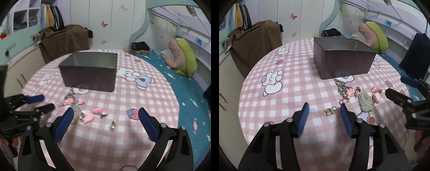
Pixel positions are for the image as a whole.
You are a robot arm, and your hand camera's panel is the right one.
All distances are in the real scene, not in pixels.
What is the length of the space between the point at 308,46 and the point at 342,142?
0.33 meters

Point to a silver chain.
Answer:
(341, 87)

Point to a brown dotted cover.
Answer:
(253,43)

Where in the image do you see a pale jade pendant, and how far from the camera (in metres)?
(365,102), 0.138 metres

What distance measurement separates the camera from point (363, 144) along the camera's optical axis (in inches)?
1.70

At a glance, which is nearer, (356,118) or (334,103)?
(356,118)

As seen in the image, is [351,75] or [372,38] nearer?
[351,75]

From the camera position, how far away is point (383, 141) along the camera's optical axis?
4.1 centimetres

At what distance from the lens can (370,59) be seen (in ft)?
0.56

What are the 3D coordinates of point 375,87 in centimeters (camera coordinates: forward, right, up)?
(16.4, 12.2, -0.6)

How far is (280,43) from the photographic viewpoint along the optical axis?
2.682 feet

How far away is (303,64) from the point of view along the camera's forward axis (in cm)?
20.9

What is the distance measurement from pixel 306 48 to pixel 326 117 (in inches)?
10.44

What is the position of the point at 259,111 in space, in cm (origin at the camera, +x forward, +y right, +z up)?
(10.5, -11.9, -5.0)

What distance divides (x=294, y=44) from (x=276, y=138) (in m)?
0.37

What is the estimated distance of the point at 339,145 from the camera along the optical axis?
87mm

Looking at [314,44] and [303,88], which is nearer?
[303,88]

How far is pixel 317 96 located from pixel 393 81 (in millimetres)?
251

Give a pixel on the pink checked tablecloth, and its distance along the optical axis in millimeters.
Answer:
(293,73), 180 millimeters

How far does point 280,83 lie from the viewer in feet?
0.51

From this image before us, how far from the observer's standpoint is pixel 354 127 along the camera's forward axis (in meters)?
0.07

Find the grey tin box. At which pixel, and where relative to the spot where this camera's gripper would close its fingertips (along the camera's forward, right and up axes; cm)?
[344,62], offset (2.4, 4.0, 8.0)

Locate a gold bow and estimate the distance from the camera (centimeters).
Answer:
[328, 110], 12.5 centimeters
